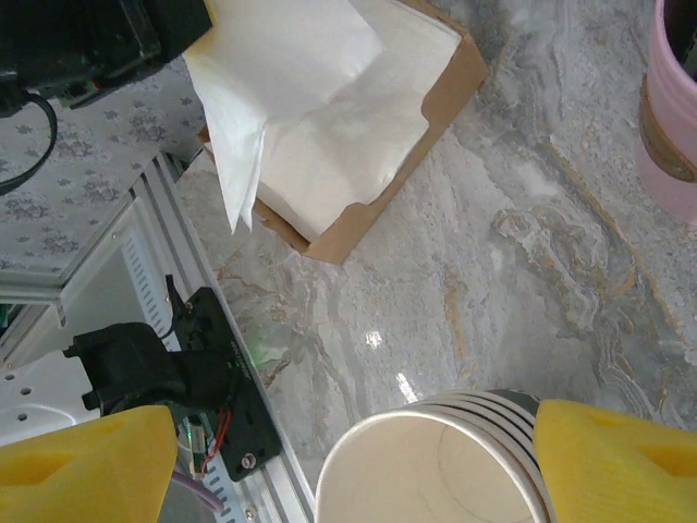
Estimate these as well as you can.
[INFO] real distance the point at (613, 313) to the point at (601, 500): 245 mm.
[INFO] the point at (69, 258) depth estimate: 643 mm.
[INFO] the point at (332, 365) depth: 385 mm.
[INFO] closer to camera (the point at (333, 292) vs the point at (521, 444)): The point at (521, 444).
